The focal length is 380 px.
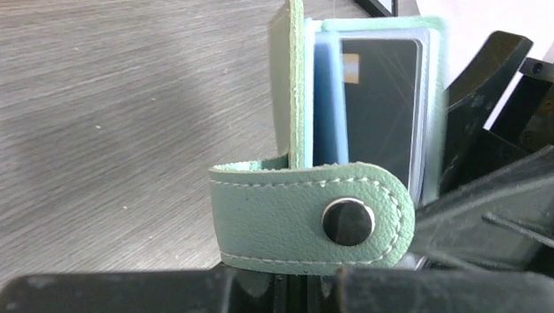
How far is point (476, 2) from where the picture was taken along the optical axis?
0.602 meters

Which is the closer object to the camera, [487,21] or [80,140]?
[80,140]

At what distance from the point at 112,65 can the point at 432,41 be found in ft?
0.695

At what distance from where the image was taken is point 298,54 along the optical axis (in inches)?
3.84

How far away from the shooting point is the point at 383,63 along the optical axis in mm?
119

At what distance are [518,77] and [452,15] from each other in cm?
52.3

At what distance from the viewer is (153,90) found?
0.276m

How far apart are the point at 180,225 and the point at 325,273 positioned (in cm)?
20.9

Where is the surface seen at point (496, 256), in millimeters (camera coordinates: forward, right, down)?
(149, 90, 41)

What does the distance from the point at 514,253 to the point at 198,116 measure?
22.8 centimetres

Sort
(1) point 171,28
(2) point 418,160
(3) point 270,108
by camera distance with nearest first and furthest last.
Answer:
(2) point 418,160 → (1) point 171,28 → (3) point 270,108

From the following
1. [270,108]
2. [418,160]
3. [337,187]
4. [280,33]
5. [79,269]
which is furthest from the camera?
[270,108]

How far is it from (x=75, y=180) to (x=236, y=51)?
0.170 m

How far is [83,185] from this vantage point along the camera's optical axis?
0.234 metres

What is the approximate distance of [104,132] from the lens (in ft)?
0.811

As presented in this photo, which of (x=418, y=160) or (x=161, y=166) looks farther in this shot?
(x=161, y=166)

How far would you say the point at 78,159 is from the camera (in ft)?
0.770

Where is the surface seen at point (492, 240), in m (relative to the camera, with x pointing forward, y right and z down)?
(0.146, 0.087, 0.034)

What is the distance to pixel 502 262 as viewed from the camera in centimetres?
15.2

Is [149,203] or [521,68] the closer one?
[521,68]

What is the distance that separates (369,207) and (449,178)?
116 mm

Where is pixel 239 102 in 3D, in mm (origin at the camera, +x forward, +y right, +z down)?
(328, -31, -46)

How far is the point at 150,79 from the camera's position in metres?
0.275
